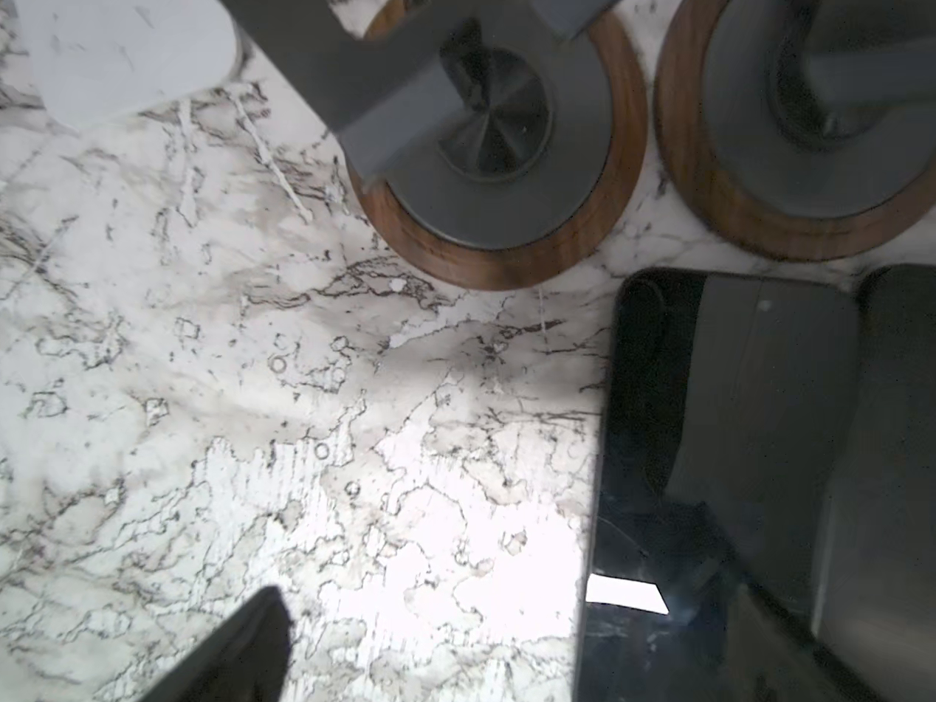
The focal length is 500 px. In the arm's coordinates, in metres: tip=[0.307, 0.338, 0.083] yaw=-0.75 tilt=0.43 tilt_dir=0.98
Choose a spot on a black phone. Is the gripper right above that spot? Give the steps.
Black phone: at (678, 463)
Where the gripper would land: (515, 490)
Error right in the image ≈ 0.051 m
Error up in the image ≈ 0.012 m
Image right, in the arm's axes = (cos(yaw), sin(yaw)) = (cos(-0.75), sin(-0.75)) = (0.732, -0.682)
Image up, in the arm's axes = (-sin(yaw), cos(yaw)) = (0.682, 0.732)
Move = error right · image right + error up · image up = 0.051 · (0.732, -0.682) + 0.012 · (0.682, 0.732) = (0.046, -0.026) m
New position = tip + move = (0.307, 0.338) + (0.046, -0.026) = (0.353, 0.312) m
Length of the move = √(0.046² + (-0.026)²) = 0.053 m
Lined up (within 0.02 m)? 0.053 ≥ 0.02, so no
